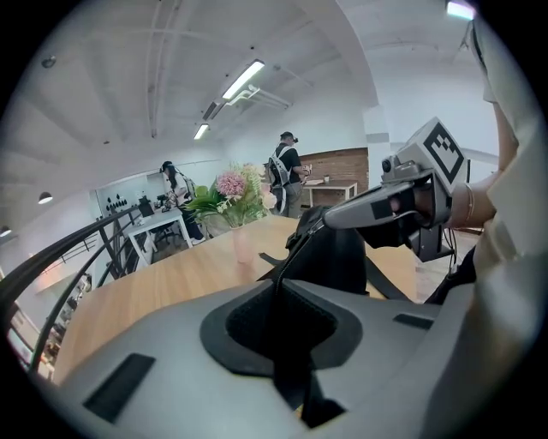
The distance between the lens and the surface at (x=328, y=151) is 2516 millimetres.
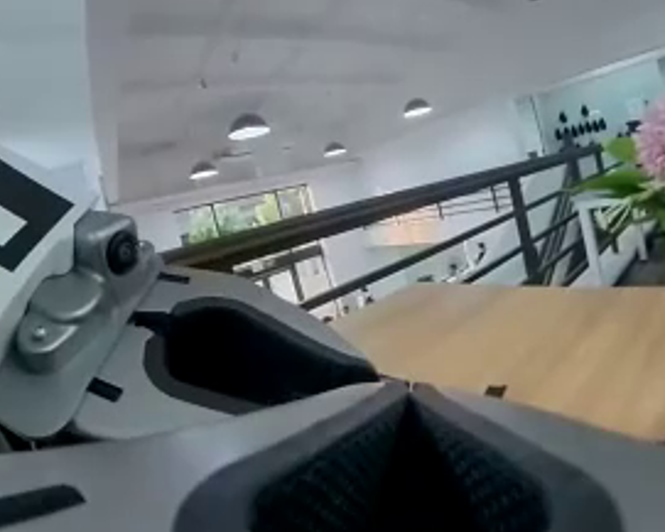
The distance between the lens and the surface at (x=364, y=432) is 92 millimetres.
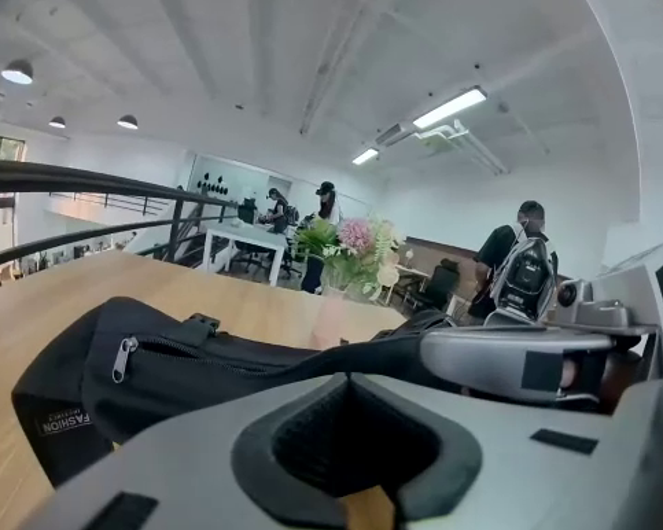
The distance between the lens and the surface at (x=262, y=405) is 70 millimetres.
